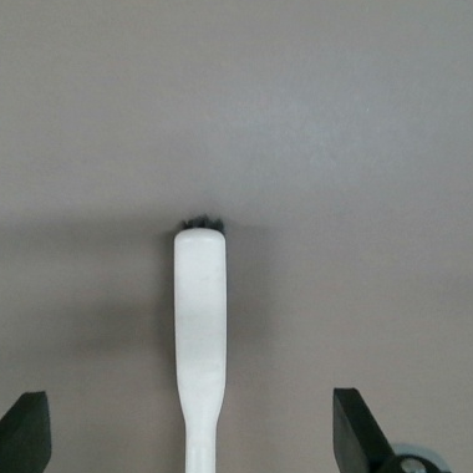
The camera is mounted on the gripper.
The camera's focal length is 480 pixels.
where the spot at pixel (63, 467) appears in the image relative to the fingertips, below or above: below
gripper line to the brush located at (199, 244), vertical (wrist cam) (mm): up: 19
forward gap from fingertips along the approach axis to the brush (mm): 209
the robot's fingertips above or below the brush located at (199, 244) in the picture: below
